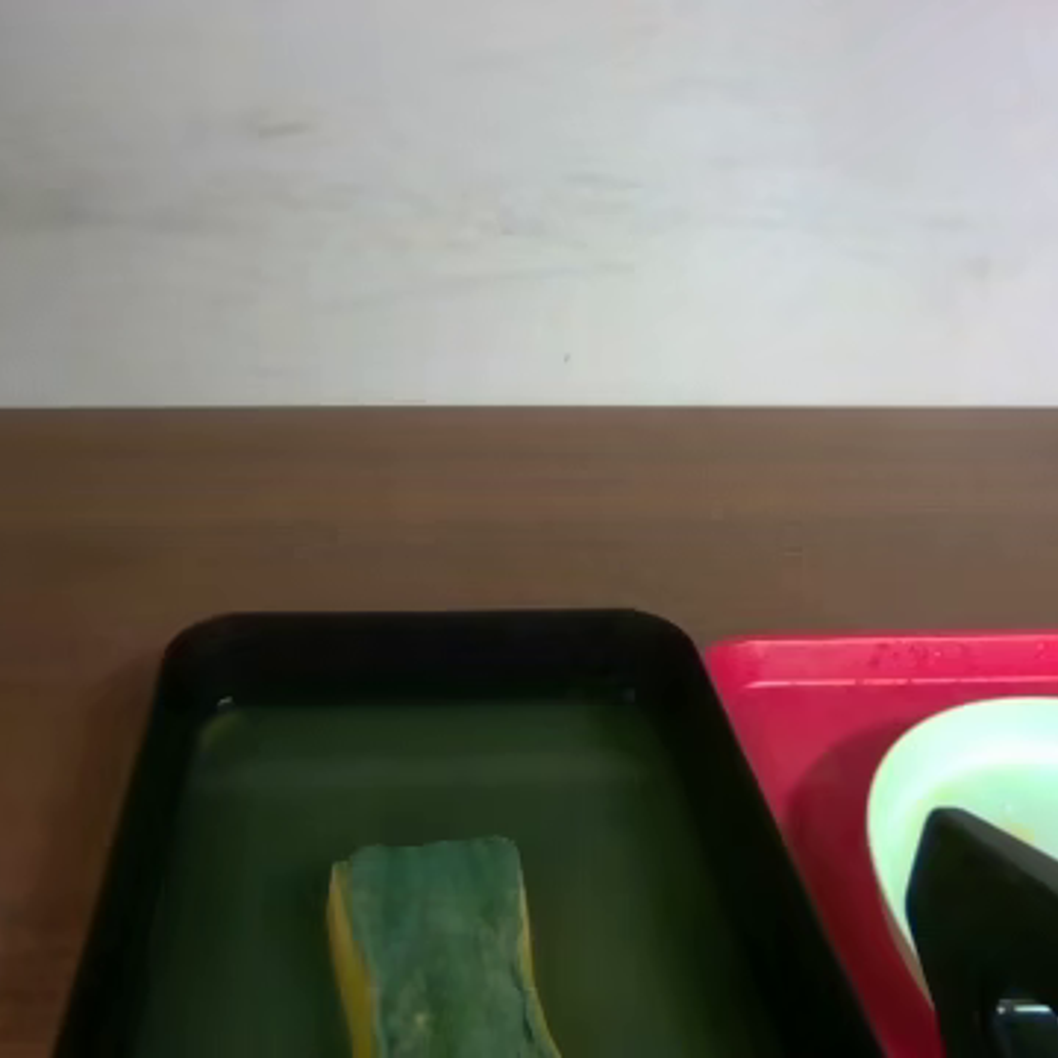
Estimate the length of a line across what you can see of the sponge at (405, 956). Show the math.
Physical size ~ 5.3 cm
Edges: (333, 962), (529, 946)
Size in pixels = sqrt((529 - 333)**2 + (962 - 946)**2) = 197 px
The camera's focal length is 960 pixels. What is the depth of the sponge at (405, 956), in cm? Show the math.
Depth = focal length * physical size / size in pixels = 960 * 5.3 / 197 = 25.8 cm
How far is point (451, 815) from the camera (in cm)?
32.0
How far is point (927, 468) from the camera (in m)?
0.579
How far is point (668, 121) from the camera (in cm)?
55.1
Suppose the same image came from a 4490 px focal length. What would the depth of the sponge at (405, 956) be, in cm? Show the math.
Depth = focal length * physical size / size in pixels = 4490 * 5.3 / 197 = 120.8 cm
